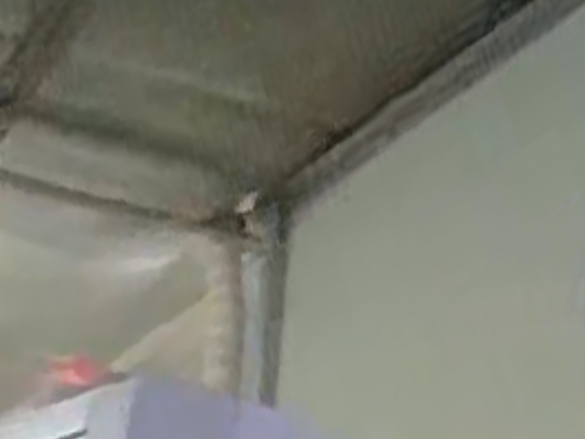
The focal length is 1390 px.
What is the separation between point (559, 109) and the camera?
152.3cm

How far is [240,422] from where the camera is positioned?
1.251 metres

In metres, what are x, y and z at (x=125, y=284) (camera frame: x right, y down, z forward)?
(-0.305, 0.120, 2.543)

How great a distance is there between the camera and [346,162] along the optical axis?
2.018 meters

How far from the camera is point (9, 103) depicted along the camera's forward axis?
1.901 meters

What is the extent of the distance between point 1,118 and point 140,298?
669 millimetres

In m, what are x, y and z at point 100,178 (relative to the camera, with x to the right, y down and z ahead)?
(-0.297, -0.063, 2.179)

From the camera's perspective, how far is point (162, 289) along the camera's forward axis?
259.4 cm

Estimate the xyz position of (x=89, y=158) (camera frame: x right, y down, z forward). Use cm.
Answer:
(-30.3, -9.0, 210.0)

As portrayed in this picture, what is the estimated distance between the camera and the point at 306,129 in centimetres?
193.8

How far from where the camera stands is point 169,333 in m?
2.325

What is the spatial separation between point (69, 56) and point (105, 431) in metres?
0.705

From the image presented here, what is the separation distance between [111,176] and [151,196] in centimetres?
9.0

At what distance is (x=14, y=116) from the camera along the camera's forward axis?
6.396 feet

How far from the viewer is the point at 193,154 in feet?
6.856

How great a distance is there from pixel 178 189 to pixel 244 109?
0.932 ft
